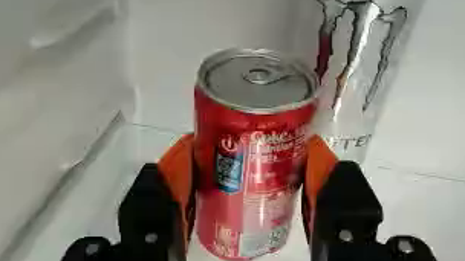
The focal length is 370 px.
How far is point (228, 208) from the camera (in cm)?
16.0
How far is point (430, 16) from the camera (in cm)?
24.6
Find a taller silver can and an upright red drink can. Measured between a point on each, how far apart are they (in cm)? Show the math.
Taller silver can: pixel (367, 37), depth: about 19.3 cm
Upright red drink can: pixel (257, 150), depth: about 14.2 cm
Difference in the image plane: about 7.9 cm
Depth difference = 19.3 - 14.2 = 5.1 cm
Distance = sqrt(difference in the image plane^2 + depth difference^2) = sqrt(7.9^2 + 5.1^2) = 9.4 cm
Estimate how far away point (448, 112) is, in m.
0.268
